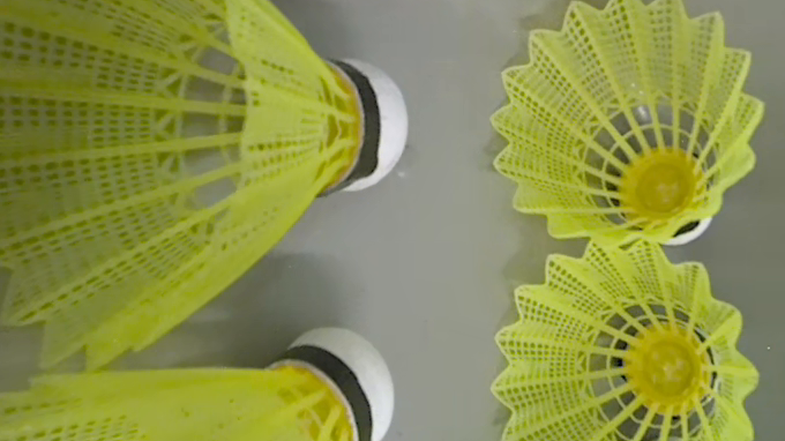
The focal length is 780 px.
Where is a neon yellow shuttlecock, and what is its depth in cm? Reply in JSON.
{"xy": [628, 117], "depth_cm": 20.6}
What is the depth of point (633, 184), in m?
0.202
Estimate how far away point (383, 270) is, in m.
0.183
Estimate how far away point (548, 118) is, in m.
0.209
